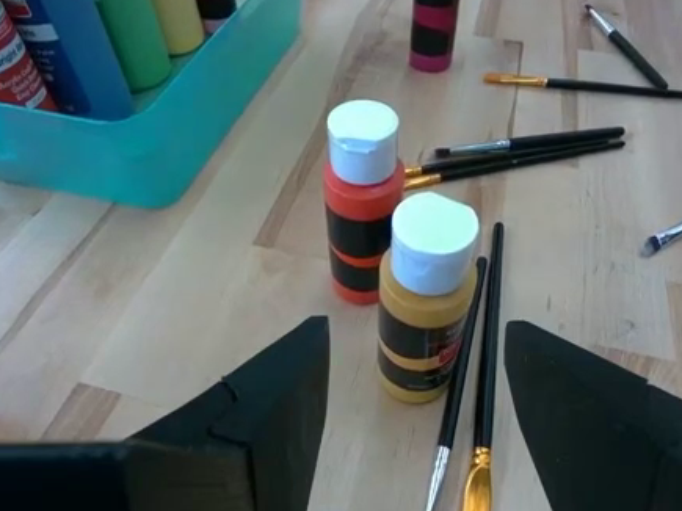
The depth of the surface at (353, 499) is 8.0 inches.
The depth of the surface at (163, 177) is 11.6 inches.
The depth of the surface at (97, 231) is 11.6 inches.
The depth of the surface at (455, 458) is 8.3 inches.
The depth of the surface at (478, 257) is 10.5 inches.
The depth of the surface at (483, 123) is 13.5 inches.
